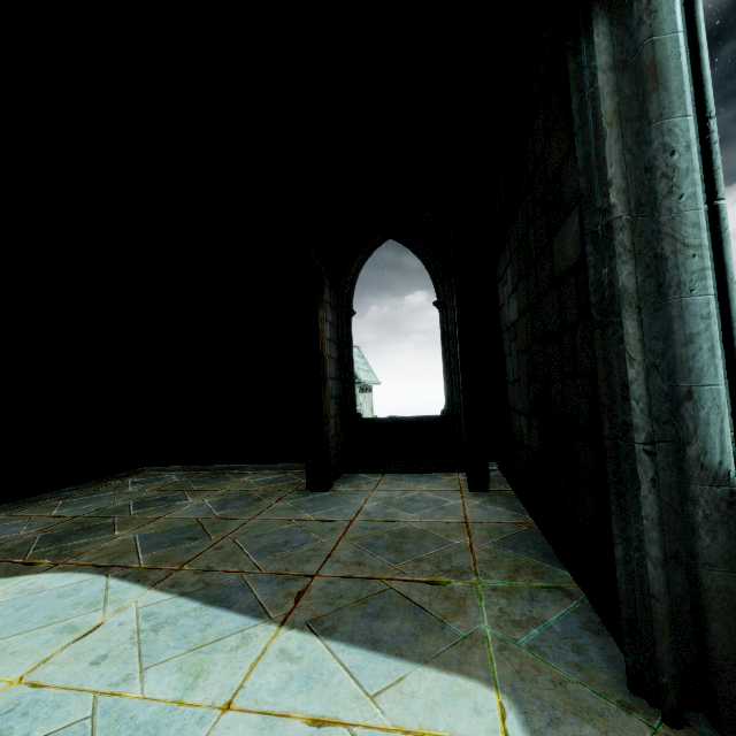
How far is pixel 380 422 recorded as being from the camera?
639 centimetres

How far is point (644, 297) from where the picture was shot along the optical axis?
157cm

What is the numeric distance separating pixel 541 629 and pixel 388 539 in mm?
1582

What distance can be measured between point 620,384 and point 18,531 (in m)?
6.06

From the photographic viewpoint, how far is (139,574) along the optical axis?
119 inches

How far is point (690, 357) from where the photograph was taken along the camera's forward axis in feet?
4.69

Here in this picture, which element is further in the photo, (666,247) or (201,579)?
(201,579)

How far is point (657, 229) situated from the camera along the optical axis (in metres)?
1.53

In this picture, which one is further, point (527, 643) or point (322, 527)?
point (322, 527)

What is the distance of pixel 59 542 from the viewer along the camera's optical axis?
12.6 ft

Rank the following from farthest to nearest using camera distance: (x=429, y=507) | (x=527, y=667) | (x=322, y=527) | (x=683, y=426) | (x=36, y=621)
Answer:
1. (x=429, y=507)
2. (x=322, y=527)
3. (x=36, y=621)
4. (x=527, y=667)
5. (x=683, y=426)

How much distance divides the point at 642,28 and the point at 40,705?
13.3ft

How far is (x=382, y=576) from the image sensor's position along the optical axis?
2.77m

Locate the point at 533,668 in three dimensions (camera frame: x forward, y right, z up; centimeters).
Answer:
(180, 81, -147)

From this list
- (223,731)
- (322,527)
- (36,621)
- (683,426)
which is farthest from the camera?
(322,527)

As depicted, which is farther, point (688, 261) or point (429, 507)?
point (429, 507)

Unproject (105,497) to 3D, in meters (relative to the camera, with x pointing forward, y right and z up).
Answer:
(5.64, -4.03, -1.98)

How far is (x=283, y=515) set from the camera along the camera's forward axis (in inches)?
169

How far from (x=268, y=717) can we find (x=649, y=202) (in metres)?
2.76

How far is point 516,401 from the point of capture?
416 cm

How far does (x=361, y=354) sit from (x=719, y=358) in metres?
26.3

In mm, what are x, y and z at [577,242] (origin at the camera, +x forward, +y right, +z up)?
(2076, 1184, 710)

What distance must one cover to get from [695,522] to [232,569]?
3.04 meters
